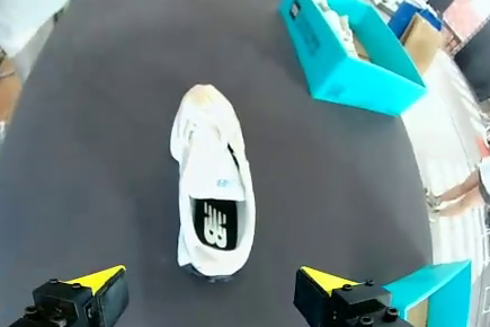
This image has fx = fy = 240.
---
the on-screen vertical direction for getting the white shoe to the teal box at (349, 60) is up
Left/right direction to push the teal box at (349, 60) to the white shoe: left.
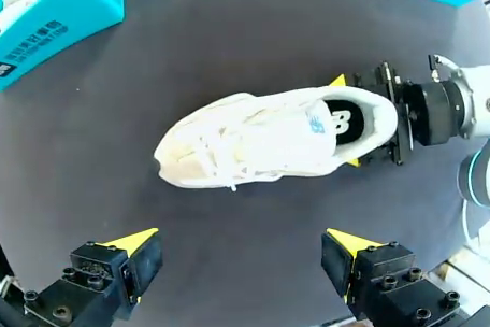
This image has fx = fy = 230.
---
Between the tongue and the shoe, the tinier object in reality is the tongue.
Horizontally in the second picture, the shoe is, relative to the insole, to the left.
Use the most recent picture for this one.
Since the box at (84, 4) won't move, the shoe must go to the left in the image to meet it.
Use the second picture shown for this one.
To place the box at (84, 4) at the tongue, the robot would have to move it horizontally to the right in the image.
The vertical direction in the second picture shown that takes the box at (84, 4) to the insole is down.
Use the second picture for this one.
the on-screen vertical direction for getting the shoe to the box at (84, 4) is up
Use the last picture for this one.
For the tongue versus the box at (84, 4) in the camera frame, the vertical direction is down.
